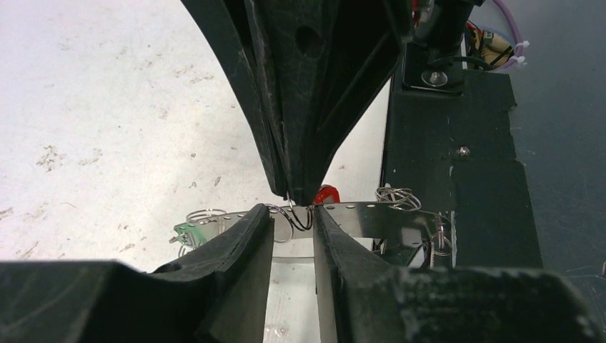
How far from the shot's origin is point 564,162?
305mm

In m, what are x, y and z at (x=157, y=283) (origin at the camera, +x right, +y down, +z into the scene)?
(-0.019, 0.014, 0.041)

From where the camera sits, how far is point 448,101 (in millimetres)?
354

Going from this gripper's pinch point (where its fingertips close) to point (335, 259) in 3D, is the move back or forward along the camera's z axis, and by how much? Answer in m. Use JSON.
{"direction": "back", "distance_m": 0.069}

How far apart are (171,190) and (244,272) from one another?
0.817 ft

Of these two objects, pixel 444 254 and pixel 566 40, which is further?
pixel 566 40

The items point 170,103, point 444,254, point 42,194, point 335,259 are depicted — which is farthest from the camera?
point 170,103

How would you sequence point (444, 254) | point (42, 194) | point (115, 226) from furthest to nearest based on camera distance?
point (42, 194)
point (115, 226)
point (444, 254)

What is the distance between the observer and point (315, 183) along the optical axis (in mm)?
129

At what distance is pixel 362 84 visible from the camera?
0.376 ft

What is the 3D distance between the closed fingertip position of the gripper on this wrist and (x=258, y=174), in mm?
166

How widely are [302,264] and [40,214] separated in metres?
0.26

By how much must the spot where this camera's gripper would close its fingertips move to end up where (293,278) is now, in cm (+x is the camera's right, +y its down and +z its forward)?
(-0.1, 6.8, 10.5)

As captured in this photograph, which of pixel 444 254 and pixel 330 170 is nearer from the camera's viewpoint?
pixel 444 254

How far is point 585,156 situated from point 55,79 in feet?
2.06

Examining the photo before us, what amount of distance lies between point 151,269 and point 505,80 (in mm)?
437

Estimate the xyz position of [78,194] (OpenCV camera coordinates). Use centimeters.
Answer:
(-22.3, 1.9, 30.6)

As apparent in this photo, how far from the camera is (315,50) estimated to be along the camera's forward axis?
85mm

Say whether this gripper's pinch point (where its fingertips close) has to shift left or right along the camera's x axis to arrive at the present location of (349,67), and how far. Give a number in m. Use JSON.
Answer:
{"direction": "right", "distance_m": 0.022}

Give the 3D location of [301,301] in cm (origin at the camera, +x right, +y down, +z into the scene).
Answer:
(0.0, 10.0, 24.4)

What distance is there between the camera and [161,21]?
470 millimetres

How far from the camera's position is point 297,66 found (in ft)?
0.29

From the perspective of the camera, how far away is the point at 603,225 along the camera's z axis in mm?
269

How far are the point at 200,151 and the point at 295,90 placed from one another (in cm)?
25.6

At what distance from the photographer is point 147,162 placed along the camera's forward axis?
1.062ft

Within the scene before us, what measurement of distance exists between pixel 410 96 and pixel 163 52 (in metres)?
0.34

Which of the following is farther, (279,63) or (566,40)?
(566,40)
